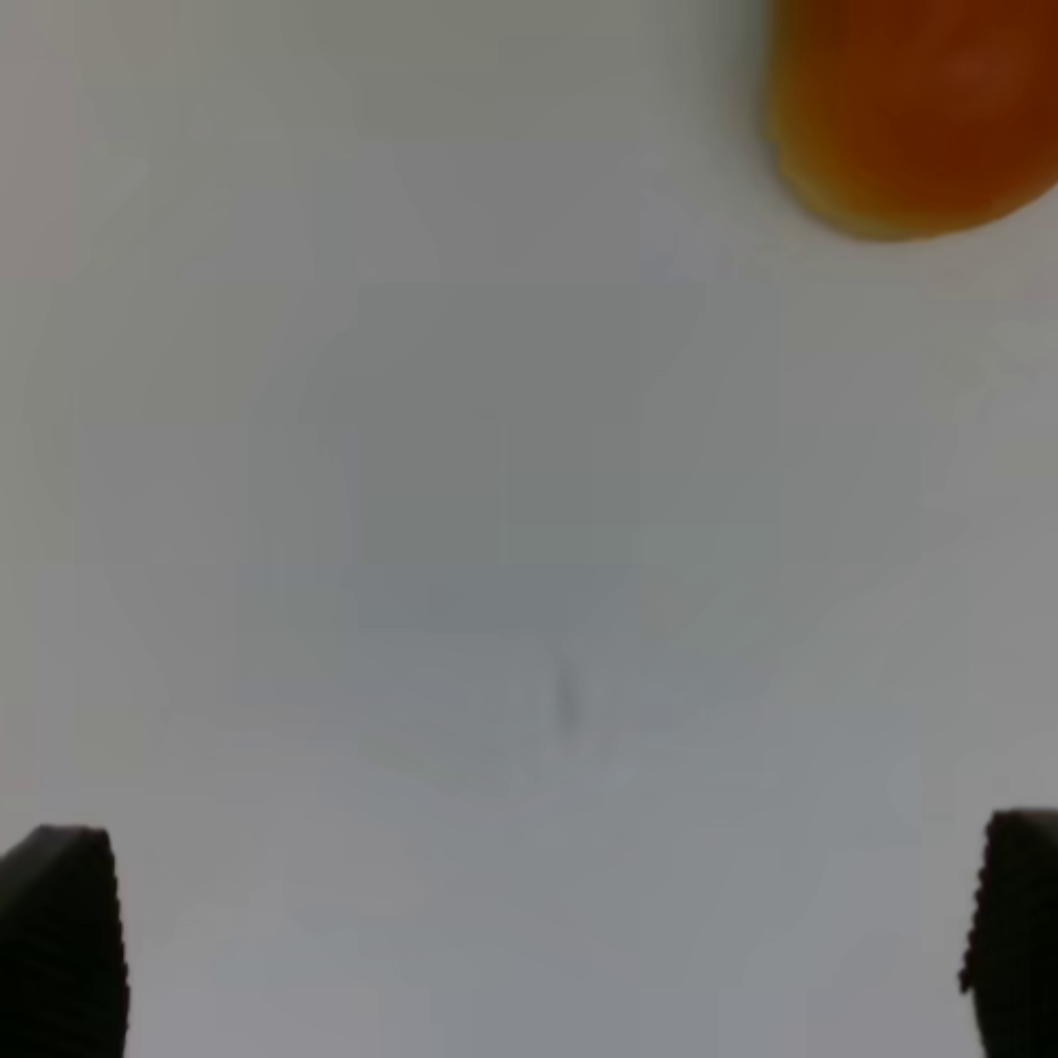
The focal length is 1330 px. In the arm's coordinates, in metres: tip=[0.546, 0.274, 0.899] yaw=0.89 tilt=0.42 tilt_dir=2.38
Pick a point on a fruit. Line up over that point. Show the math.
Fruit: at (922, 115)
Going straight down, the gripper lands at: (495, 689)
Gap right in the image ≈ 0.075 m
Gap up in the image ≈ 0.106 m
Image right, in the arm's axes = (cos(yaw), sin(yaw)) = (cos(0.89), sin(0.89)) = (0.629, 0.777)
Image up, in the arm's axes = (-sin(yaw), cos(yaw)) = (-0.777, 0.629)
Move = gap right × image right + gap up × image up = 0.075 × (0.629, 0.777) + 0.106 × (-0.777, 0.629) = (-0.035, 0.125) m
New position = tip + move = (0.546, 0.274) + (-0.035, 0.125) = (0.511, 0.399) m
Distance to move = √((-0.035)² + 0.125²) = 0.130 m
Lined up already (within 0.02 m)? 0.130 ≥ 0.02, so no
